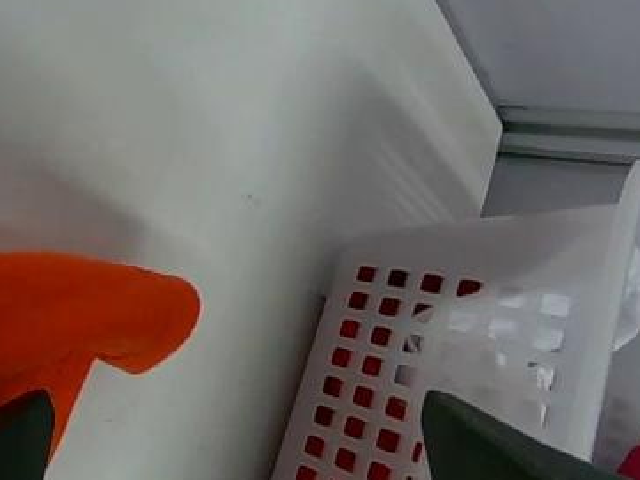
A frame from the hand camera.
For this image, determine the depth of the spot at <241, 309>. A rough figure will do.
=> 0.25m
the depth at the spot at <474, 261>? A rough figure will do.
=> 0.25m
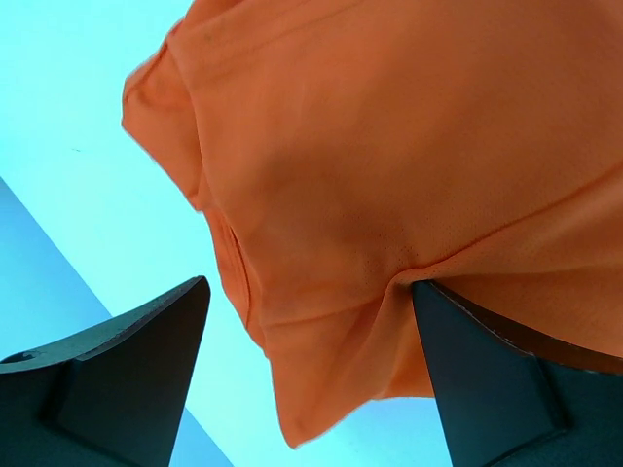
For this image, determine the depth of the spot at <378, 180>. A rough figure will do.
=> 0.13m
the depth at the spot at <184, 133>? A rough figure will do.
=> 0.19m
